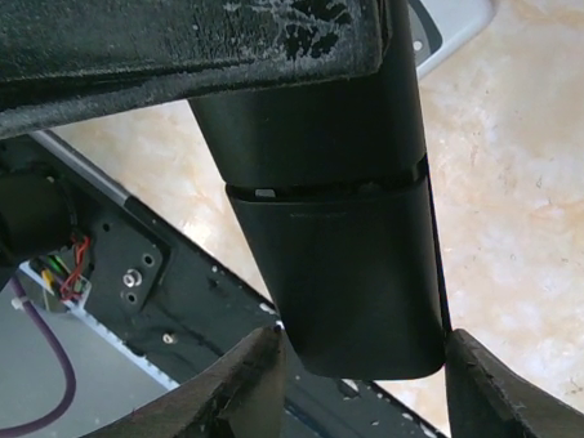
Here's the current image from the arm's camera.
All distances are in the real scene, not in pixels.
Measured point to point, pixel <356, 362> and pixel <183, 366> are 34.1 cm apart.
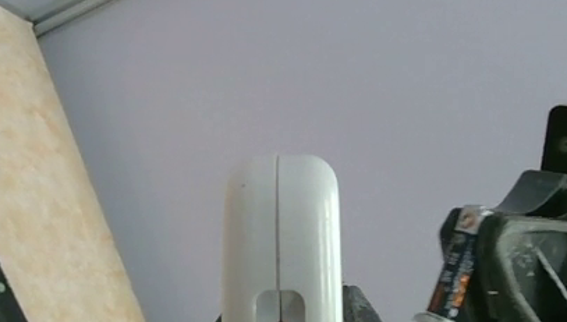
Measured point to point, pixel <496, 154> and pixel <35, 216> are 58.9 cm apart.
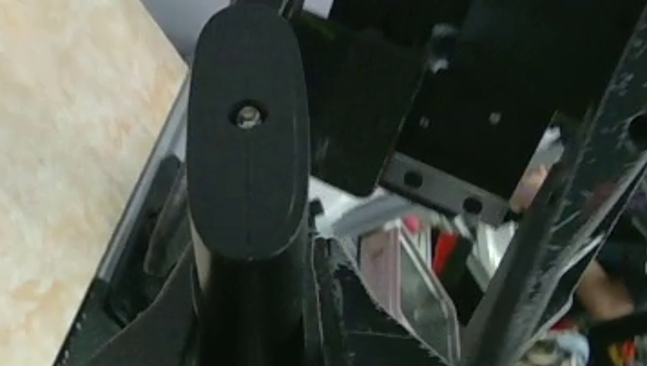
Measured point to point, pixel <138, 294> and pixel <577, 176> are 47.1 cm apart.
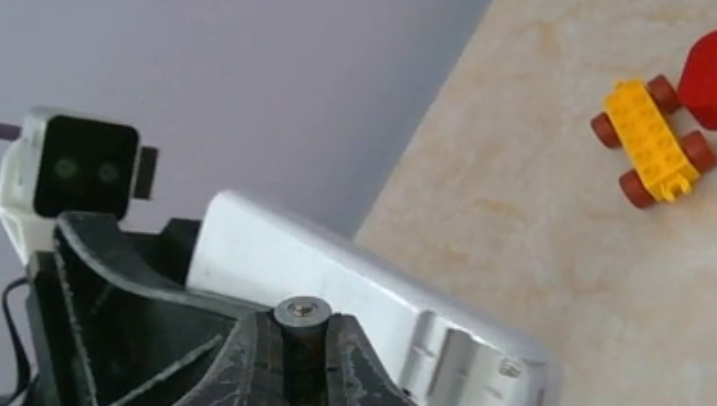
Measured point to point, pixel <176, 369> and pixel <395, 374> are 7.6 cm apart.
